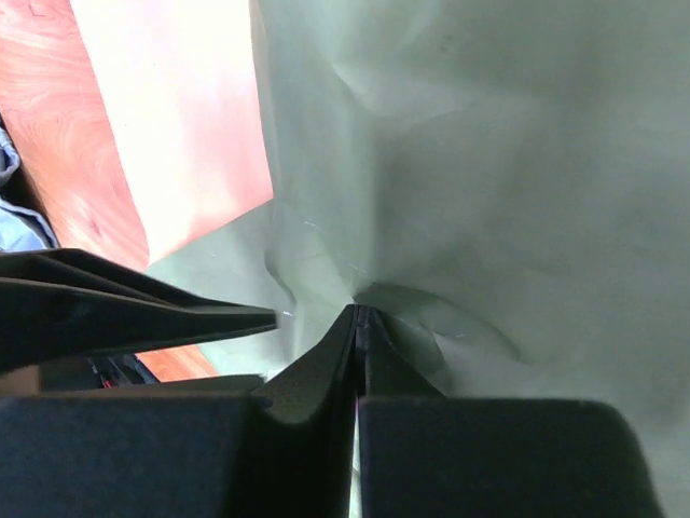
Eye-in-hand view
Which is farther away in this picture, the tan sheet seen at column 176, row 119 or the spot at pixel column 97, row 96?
spot at pixel column 97, row 96

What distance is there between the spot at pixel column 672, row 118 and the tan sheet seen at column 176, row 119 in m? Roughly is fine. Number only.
0.19

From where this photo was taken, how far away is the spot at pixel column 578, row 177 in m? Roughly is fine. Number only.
0.09

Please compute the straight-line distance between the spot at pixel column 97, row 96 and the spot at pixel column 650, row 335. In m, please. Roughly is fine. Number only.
0.29

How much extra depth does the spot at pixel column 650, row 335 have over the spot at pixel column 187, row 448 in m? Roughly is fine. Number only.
0.06

